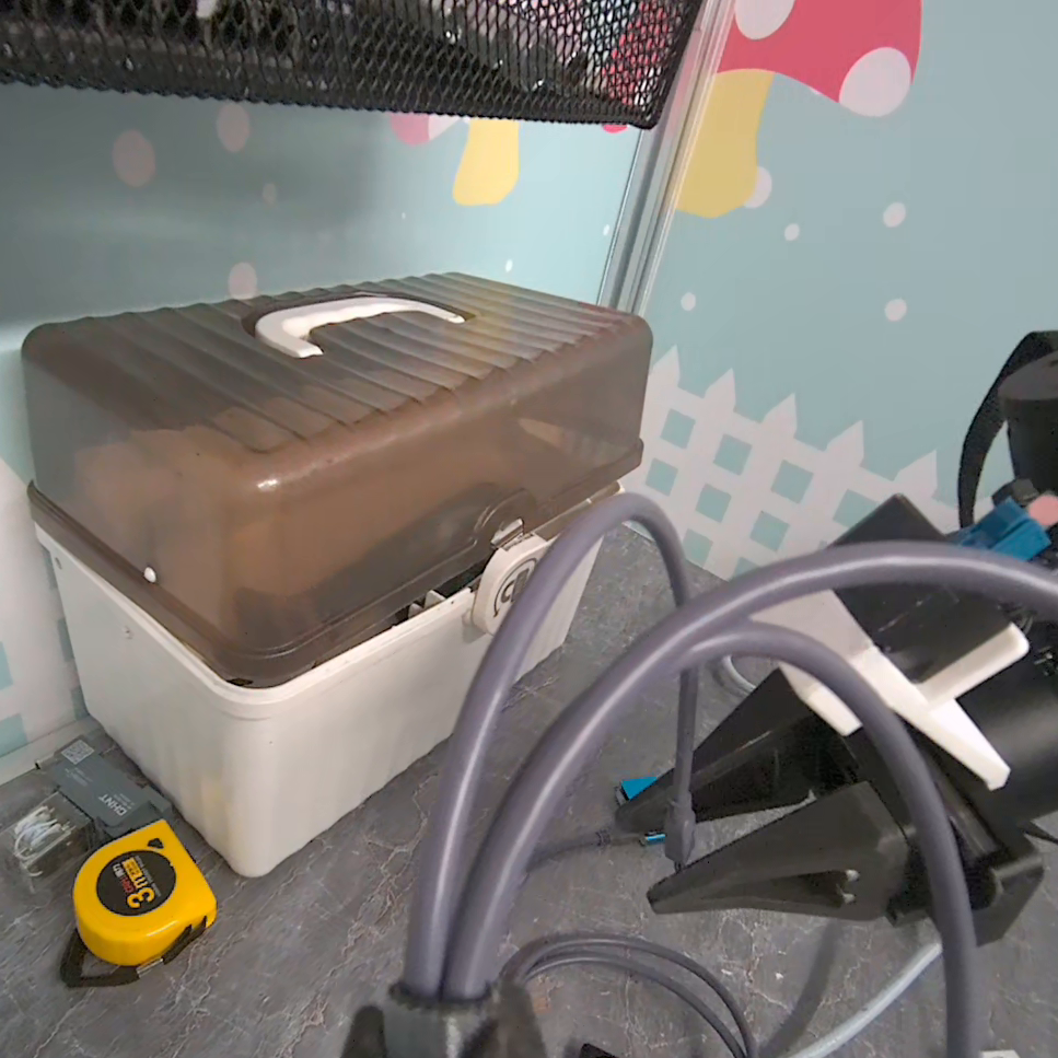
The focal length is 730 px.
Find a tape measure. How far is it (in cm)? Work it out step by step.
Pixel: (139, 897)
Opposite edges: (91, 854), (154, 965)
Apparent span = √((154 − 91)² + (965 − 854)²) = 128 px
Actual span ≈ 5.8 cm
Depth = focal length × actual span / apparent span = 730 × 5.8 / 128 = 33.1 cm
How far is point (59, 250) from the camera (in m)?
0.345
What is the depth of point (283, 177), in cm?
41.4
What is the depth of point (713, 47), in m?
0.603
